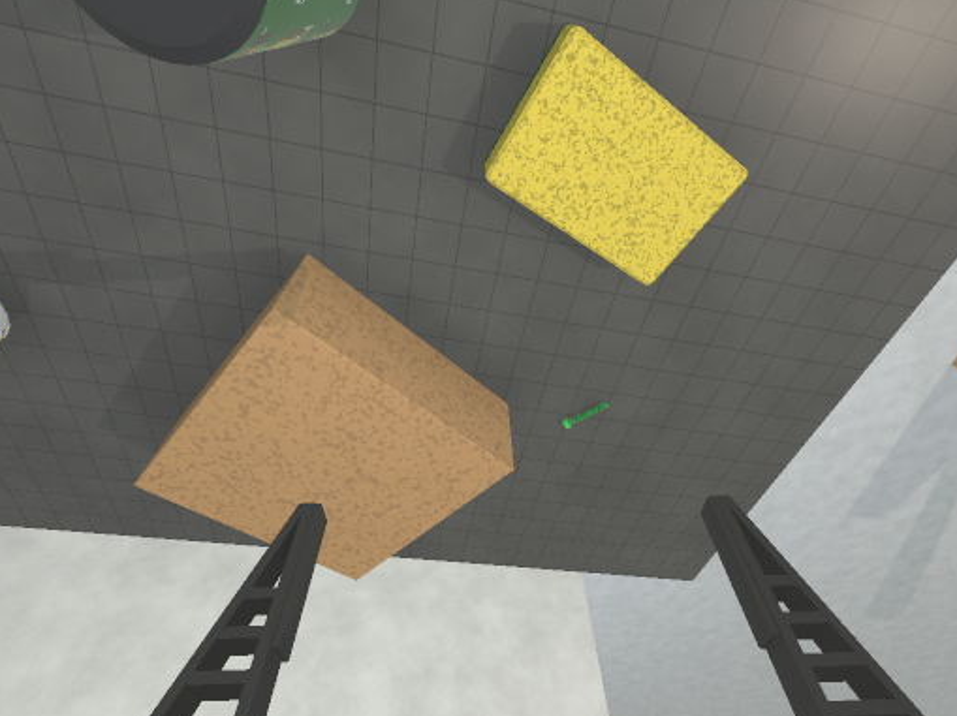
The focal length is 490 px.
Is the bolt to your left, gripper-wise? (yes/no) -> No.
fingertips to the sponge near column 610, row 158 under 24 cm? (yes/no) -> Yes.
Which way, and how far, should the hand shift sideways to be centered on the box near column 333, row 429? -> About 9.6 cm left.
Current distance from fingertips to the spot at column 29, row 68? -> 30.8 cm in a straight line.
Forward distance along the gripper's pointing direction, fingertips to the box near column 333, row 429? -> 13.1 cm ahead.
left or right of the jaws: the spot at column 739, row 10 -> From what I can see, right.
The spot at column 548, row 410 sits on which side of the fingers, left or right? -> Easy: right.
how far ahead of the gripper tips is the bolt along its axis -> 19.4 cm ahead.
